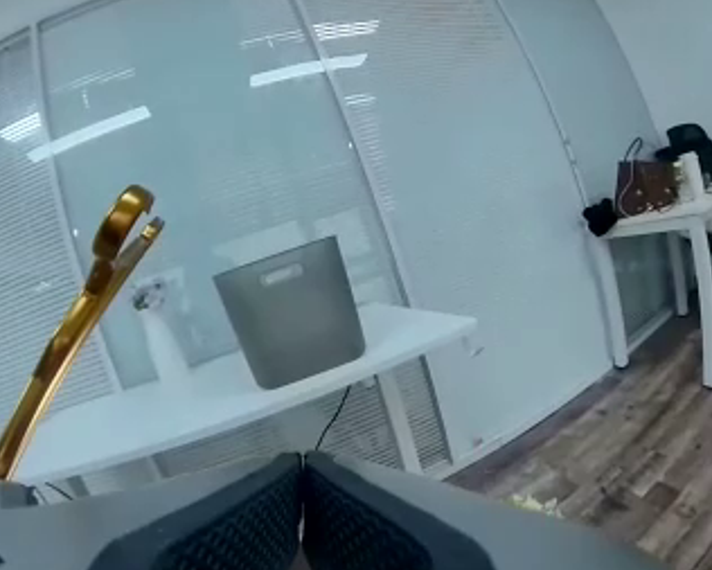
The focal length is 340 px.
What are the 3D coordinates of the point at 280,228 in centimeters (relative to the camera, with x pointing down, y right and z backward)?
(-19.8, -26.2, -115.2)

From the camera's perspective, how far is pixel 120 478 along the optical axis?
96.8 centimetres

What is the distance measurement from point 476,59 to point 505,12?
494mm

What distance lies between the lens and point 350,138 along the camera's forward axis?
1.234m

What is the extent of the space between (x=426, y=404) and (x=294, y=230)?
2.849 feet

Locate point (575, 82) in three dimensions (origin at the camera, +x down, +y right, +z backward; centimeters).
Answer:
(-115.1, 130.5, -165.9)

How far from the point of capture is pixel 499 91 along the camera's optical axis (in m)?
1.468

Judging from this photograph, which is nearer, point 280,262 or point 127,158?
point 280,262

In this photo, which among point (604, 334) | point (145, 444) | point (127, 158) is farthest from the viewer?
point (604, 334)

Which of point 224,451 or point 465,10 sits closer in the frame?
point 224,451

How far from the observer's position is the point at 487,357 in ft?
4.627

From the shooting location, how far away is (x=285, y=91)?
115.8 centimetres

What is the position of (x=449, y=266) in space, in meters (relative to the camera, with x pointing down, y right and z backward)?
(-0.071, 0.374, -1.350)

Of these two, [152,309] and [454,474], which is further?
[454,474]

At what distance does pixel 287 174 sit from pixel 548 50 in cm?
170.7

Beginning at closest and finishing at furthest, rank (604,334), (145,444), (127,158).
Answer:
(145,444) → (127,158) → (604,334)

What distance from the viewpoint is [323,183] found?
3.933ft

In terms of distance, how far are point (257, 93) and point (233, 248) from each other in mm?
601

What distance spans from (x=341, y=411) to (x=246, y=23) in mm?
1577

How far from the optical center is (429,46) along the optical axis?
4.462 ft

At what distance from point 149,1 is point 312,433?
188.1 cm

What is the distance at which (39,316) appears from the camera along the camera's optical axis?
889mm

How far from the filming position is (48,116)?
0.884m
